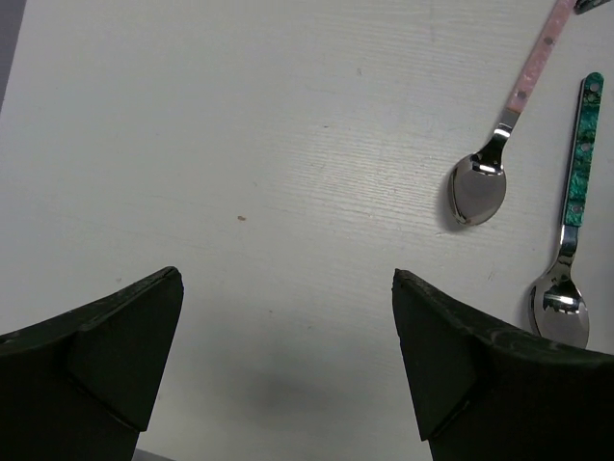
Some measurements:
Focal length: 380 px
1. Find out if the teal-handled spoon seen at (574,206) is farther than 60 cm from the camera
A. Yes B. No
B.
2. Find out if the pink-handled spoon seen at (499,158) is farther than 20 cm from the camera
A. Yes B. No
A.
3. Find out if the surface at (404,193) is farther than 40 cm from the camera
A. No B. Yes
A.
